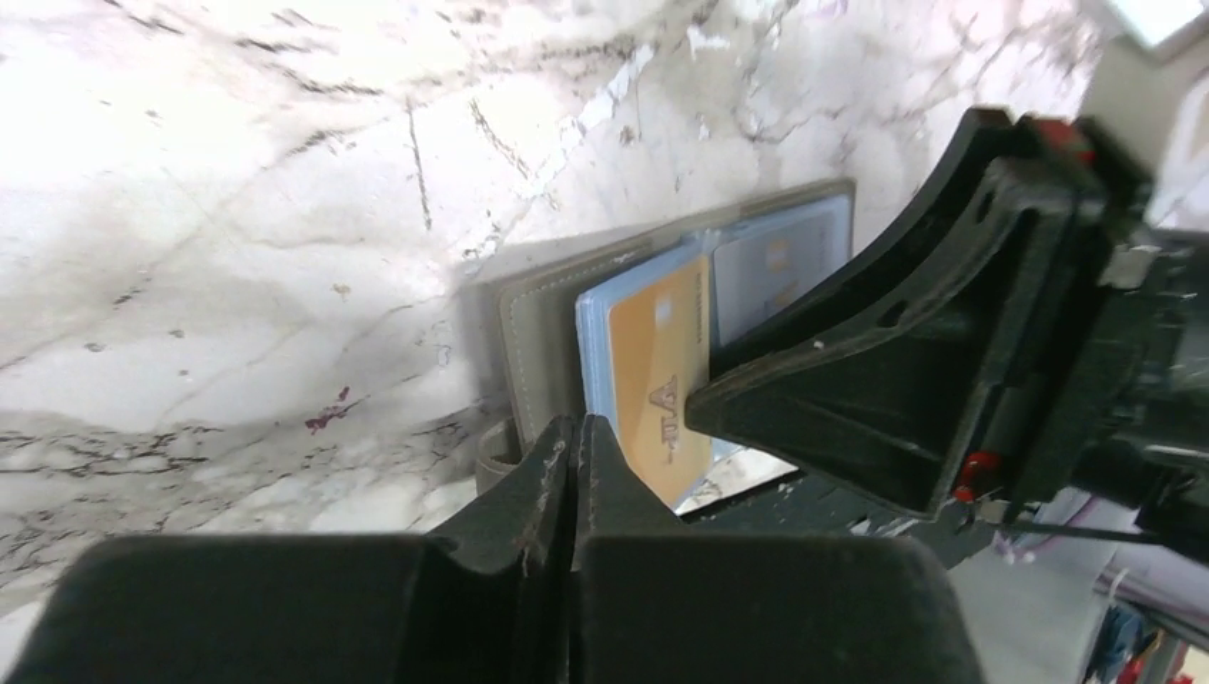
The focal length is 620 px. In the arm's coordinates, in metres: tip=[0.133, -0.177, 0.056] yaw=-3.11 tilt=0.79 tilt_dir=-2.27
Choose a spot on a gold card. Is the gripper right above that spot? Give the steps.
Gold card: at (660, 317)
Spot straight below the gripper: (508, 378)
Offset right in the picture ≈ 0.045 m
Offset up in the picture ≈ 0.015 m
Picture right, in the arm's axes = (cos(yaw), sin(yaw)) = (cos(-3.11), sin(-3.11)) = (-1.000, -0.032)
Picture up, in the arm's axes = (-sin(yaw), cos(yaw)) = (0.032, -1.000)
Move = offset right × picture right + offset up × picture up = 0.045 × (-1.000, -0.032) + 0.015 × (0.032, -1.000) = (-0.045, -0.016) m
Goal = tip + move = (0.133, -0.177) + (-0.045, -0.016) = (0.088, -0.193) m
Distance to move = √((-0.045)² + (-0.016)²) = 0.048 m
Lined up (within 0.02 m)? 0.048 ≥ 0.02, so no
